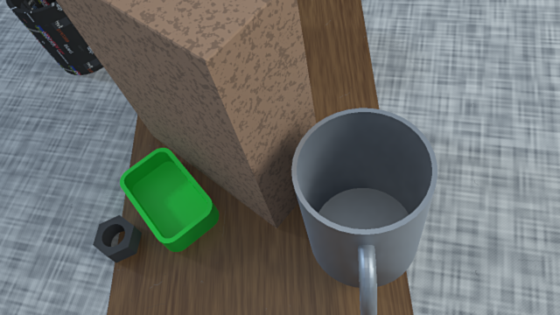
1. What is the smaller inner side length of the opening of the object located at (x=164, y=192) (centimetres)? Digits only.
4.5
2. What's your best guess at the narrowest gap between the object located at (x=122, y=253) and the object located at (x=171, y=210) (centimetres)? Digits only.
1.0
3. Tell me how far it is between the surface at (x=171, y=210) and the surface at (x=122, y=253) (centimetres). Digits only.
5.4
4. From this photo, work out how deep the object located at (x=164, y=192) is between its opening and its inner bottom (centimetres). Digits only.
1.8
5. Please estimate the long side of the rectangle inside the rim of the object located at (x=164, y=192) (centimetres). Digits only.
7.9
